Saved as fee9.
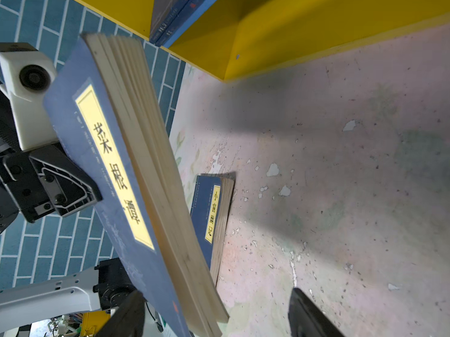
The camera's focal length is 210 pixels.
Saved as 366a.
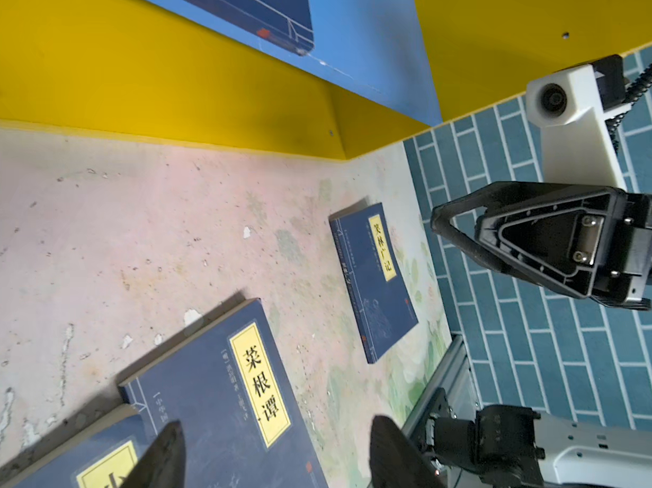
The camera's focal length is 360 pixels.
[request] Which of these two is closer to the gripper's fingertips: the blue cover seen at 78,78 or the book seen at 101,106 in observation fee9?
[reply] book
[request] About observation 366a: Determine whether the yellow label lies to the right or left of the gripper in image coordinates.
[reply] left
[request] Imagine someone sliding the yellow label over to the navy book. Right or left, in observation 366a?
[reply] right
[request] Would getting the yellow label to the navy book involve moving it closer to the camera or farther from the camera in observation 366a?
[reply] farther
